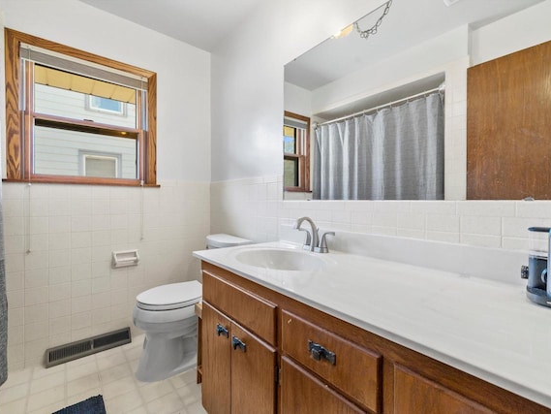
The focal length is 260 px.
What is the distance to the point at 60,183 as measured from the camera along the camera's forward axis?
1.88 meters

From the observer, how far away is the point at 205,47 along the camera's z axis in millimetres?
2455

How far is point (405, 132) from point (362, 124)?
23 cm

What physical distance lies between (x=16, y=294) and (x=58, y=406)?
0.78 metres

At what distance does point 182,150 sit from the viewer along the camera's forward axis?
2.38 m

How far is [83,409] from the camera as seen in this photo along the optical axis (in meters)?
1.40

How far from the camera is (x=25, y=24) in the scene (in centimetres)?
177

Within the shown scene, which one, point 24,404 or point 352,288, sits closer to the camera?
point 352,288

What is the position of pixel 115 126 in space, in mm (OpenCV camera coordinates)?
(-1242, -629, 2127)

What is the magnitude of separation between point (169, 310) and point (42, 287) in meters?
0.96

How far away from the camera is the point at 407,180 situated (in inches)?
42.4

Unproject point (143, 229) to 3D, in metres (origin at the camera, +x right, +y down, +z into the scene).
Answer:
(-1.06, 0.18, 2.19)

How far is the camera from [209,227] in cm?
253

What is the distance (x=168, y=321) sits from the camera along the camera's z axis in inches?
62.2

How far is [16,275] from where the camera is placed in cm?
176

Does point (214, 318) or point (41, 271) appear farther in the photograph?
point (41, 271)

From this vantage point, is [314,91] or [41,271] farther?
[41,271]

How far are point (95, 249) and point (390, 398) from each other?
7.03ft

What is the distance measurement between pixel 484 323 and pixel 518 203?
47 cm

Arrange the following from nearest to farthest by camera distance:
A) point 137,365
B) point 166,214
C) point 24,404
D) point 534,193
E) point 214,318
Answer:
point 534,193 < point 214,318 < point 24,404 < point 137,365 < point 166,214

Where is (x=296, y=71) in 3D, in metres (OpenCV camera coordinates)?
(0.13, -0.83, 1.60)

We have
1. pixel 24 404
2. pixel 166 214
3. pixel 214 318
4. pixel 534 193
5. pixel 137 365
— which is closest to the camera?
pixel 534 193

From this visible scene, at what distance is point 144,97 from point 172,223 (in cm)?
107
